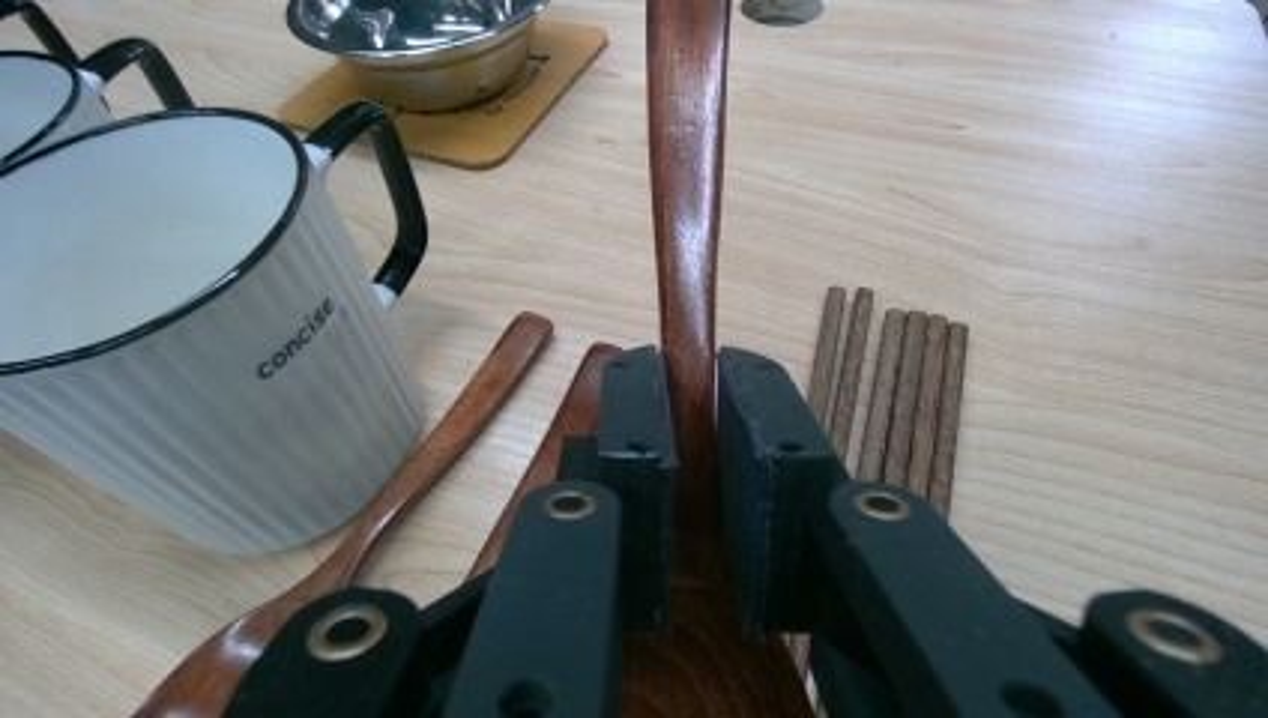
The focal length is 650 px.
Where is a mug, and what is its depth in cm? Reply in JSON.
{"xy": [207, 381], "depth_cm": 13.5}
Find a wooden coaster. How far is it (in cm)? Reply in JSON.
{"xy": [468, 139], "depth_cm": 31.7}
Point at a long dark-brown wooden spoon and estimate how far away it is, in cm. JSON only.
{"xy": [195, 689], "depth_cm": 16.0}
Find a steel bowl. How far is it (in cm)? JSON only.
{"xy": [435, 52], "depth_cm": 28.6}
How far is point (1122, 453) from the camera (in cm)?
20.1
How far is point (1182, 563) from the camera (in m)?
0.179
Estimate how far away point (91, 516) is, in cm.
20.8
